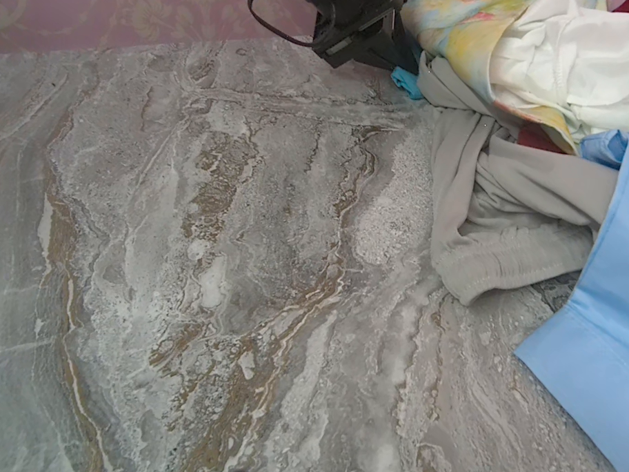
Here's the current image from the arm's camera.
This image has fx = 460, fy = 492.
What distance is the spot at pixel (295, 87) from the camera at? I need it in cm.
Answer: About 48.0 centimetres from the camera.
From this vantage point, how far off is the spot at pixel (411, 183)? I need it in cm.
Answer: Approximately 38.5 centimetres.
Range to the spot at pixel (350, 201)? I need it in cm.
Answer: 36.9 centimetres from the camera.
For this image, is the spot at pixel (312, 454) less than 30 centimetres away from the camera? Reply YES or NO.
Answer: YES
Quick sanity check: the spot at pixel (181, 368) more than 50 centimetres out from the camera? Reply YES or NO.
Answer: NO
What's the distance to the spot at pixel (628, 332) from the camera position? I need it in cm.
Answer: Its depth is about 26.0 centimetres.
